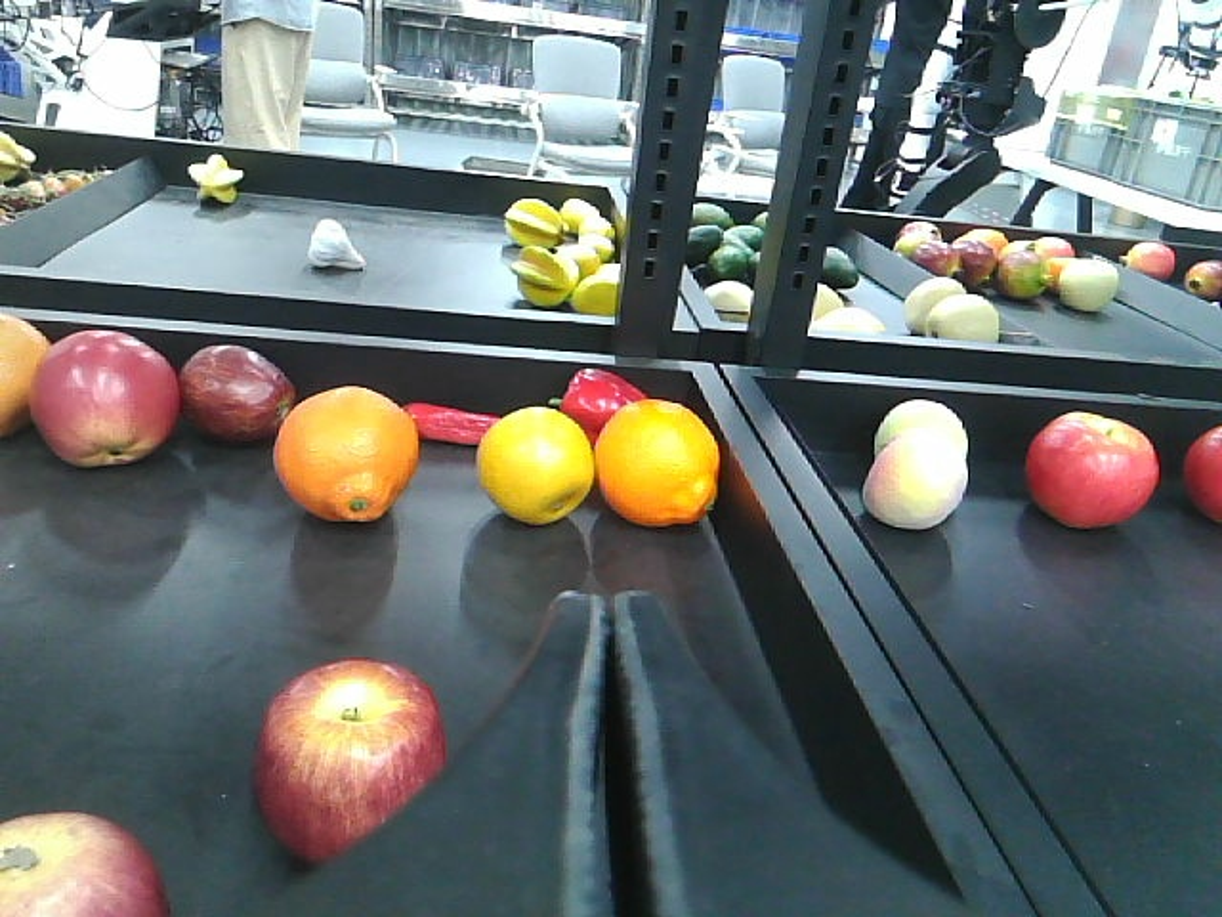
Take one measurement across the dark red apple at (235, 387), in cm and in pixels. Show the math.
True size ≈ 7.1 cm
Opposite edges: (208, 432), (257, 352)
Apparent size = sqrt((257 - 208)^2 + (432 - 352)^2) = 94 px
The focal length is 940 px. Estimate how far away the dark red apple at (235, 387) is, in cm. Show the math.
Depth = focal length * true size / apparent size = 940 * 7.1 / 94 = 71.0 cm
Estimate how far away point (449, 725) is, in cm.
49.3
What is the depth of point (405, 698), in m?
0.405
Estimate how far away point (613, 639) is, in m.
0.103
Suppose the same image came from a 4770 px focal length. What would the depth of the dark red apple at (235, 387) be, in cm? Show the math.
Depth = focal length * true size / apparent size = 4770 * 7.1 / 94 = 360.3 cm
